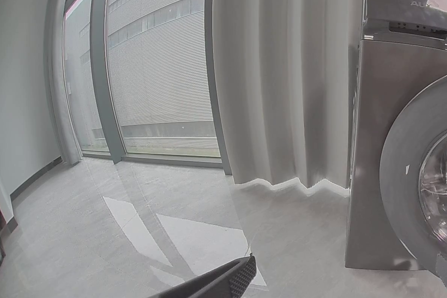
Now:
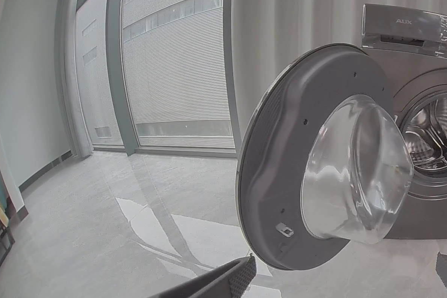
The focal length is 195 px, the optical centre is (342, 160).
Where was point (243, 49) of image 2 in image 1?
[225, 48]
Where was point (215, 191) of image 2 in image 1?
[198, 208]
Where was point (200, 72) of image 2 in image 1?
[182, 75]
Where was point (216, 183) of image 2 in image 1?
[201, 199]
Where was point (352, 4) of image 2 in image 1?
out of view
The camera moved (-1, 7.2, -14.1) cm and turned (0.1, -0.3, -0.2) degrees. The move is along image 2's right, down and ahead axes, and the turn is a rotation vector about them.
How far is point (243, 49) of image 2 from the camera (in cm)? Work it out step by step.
Same point in image 1: (225, 48)
Lens distortion: too large to triangulate
Estimated depth ~ 91.1 cm
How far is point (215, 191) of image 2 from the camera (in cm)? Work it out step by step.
Same point in image 1: (198, 208)
Lens distortion: too large to triangulate
Estimated depth ~ 103.0 cm
